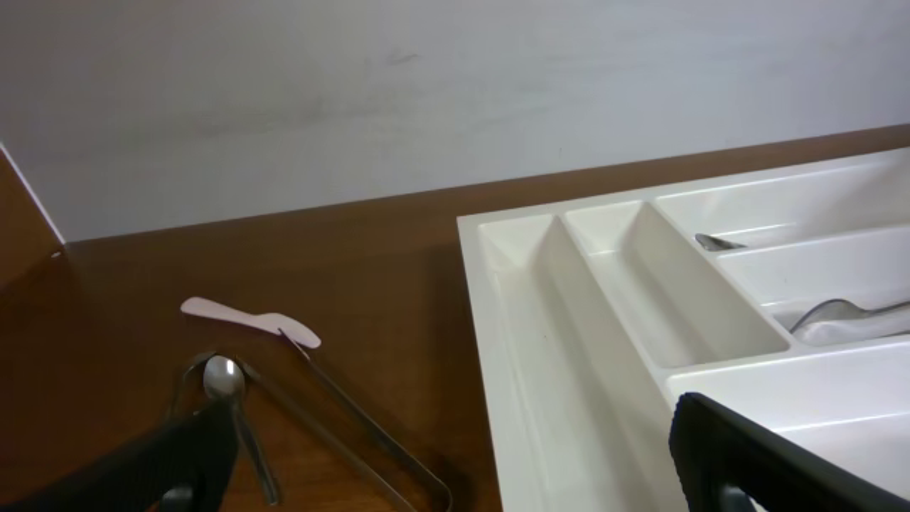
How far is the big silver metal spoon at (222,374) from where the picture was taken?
13.5 inches
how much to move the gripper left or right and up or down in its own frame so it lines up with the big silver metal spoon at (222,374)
left 6.9 inches / down 6.2 inches
